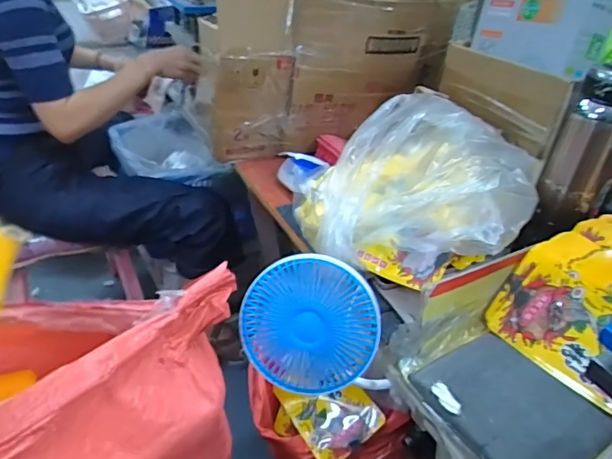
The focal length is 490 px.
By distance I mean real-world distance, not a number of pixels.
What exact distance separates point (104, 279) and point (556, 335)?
1408 millimetres

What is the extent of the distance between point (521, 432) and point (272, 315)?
0.29 m

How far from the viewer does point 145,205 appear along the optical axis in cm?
112.5

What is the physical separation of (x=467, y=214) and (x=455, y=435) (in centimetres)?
27.1

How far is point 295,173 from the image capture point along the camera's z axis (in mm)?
895

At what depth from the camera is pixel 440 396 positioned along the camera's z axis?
533 mm

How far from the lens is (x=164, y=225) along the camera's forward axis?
114.6 cm

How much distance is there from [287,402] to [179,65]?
0.72 meters

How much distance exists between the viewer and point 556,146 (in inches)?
26.66

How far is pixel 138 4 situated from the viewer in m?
1.61

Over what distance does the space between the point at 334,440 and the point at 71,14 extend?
1.65 m

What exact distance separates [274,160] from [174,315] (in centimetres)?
56.7

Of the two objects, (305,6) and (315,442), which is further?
(305,6)

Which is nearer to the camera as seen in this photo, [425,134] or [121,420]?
[121,420]

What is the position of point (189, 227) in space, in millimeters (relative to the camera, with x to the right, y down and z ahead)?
(-273, -5, 1149)

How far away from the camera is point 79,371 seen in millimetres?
420

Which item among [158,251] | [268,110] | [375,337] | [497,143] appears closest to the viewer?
[375,337]

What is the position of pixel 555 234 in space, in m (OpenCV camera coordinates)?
(0.337, 0.007, 0.663)

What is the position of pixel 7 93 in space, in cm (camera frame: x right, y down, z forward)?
(-62.7, -28.5, 103.4)

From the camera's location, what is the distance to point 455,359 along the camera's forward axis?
58.0cm

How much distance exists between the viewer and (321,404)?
0.78m

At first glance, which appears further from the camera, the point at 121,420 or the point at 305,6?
the point at 305,6

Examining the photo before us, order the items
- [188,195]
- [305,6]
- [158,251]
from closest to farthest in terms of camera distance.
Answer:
[305,6] < [188,195] < [158,251]
